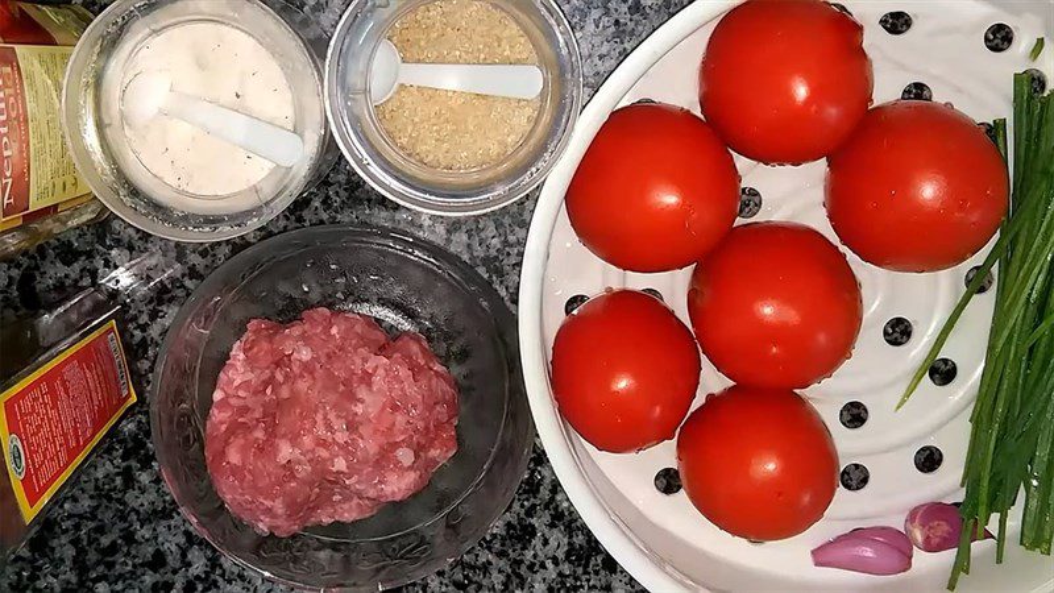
[request] Would you mind estimating how wide the red tomato at pixel (916, 187) is? Answer in mm. Just the number.
[reply] 64
[request] Need the white plastic spoon at pixel (208, 119)'s length. Answer in mm. Just the number.
[reply] 66
[request] What length does the shallot skin at pixel (867, 551) have? Answer in mm. Just the number.
[reply] 39
[request] Hey, how wide's the raw meat at pixel (327, 422)? Answer in mm. Just the number.
[reply] 94
